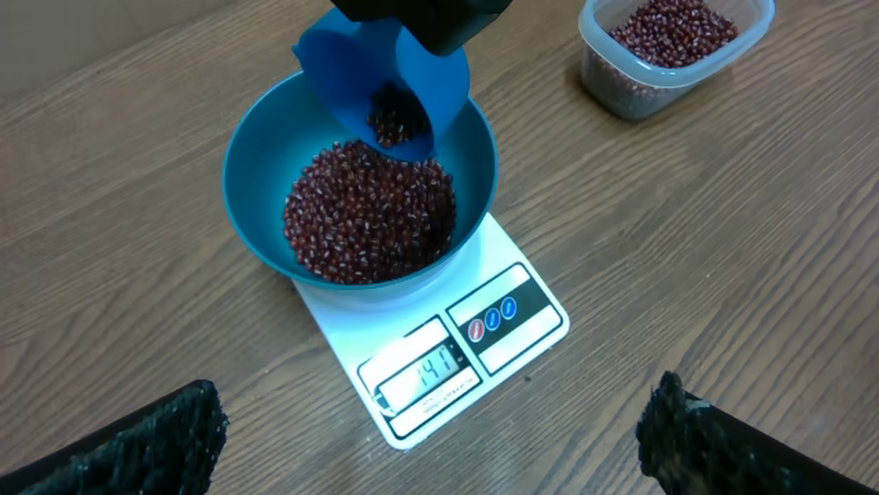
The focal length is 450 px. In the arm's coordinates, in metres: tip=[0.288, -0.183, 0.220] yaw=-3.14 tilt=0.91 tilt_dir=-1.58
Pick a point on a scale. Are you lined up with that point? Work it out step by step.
Scale: at (431, 343)
Going straight down, the gripper lands at: (434, 446)
Offset right in the image ≈ -0.003 m
Offset up in the image ≈ 0.065 m
Image right, in the arm's axes = (cos(yaw), sin(yaw)) = (cos(-3.14), sin(-3.14)) = (-1.000, -0.002)
Image up, in the arm's axes = (-sin(yaw), cos(yaw)) = (0.002, -1.000)
Move = offset right * image right + offset up * image up = -0.003 * (-1.000, -0.002) + 0.065 * (0.002, -1.000) = (0.003, -0.065) m
Target = tip + move = (0.288, -0.183) + (0.003, -0.065) = (0.291, -0.248) m
Length of the move = sqrt(0.003^2 + (-0.065)^2) = 0.065 m
Lined up (within 0.02 m)? 0.065 >= 0.02, so no
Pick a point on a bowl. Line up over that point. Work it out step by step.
Bowl: at (289, 128)
Going straight down, the gripper lands at: (434, 446)
Offset right in the image ≈ -0.106 m
Offset up in the image ≈ 0.202 m
Image right, in the arm's axes = (cos(yaw), sin(yaw)) = (cos(-3.14), sin(-3.14)) = (-1.000, -0.002)
Image up, in the arm's axes = (-sin(yaw), cos(yaw)) = (0.002, -1.000)
Move = offset right * image right + offset up * image up = -0.106 * (-1.000, -0.002) + 0.202 * (0.002, -1.000) = (0.106, -0.202) m
Target = tip + move = (0.288, -0.183) + (0.106, -0.202) = (0.394, -0.385) m
Length of the move = sqrt(0.106^2 + (-0.202)^2) = 0.228 m
Lined up before moving (within 0.02 m)? 0.228 >= 0.02, so no
